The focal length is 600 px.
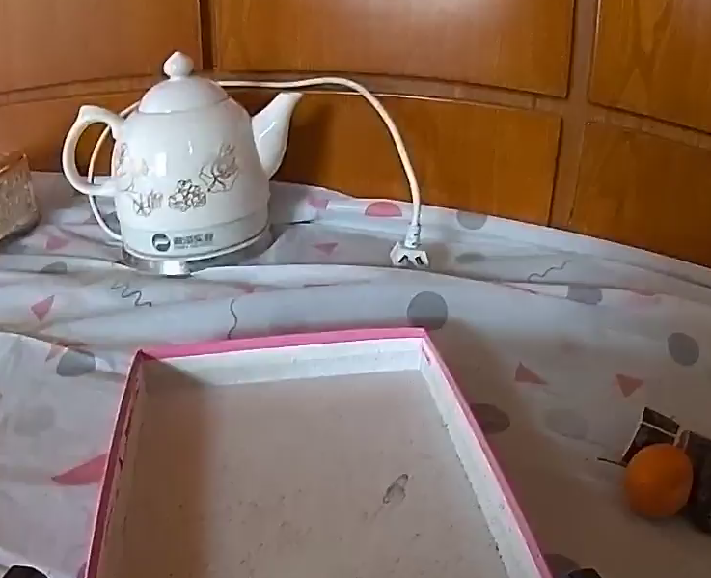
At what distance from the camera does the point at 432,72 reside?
563 mm

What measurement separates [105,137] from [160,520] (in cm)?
51.0

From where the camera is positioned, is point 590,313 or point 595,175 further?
point 595,175

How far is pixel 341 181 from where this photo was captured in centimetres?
63.9

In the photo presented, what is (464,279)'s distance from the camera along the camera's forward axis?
46.4 cm

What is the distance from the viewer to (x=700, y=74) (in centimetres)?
48.2

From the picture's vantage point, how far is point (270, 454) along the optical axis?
31.5 centimetres

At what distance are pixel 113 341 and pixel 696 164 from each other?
0.561m

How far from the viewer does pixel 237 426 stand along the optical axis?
0.334 metres

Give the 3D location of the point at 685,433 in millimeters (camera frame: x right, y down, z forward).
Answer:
(203, 78, 313)

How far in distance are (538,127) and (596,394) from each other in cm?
28.8

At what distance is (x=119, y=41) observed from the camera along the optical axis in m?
0.631

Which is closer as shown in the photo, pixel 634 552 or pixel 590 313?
pixel 634 552

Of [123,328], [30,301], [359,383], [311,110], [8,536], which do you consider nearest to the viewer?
[8,536]

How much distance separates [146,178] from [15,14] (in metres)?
0.406

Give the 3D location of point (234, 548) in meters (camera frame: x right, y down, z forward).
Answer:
(-0.056, 0.121, 0.256)

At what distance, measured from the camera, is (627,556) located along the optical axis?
0.261 metres

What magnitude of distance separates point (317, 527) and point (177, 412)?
124 mm

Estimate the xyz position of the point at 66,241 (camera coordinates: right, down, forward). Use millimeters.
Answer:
(-316, -62, 601)

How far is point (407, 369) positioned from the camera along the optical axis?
388 millimetres

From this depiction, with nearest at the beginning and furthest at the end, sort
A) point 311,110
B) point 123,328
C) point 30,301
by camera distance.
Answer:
point 123,328 < point 30,301 < point 311,110

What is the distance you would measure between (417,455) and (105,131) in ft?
1.662
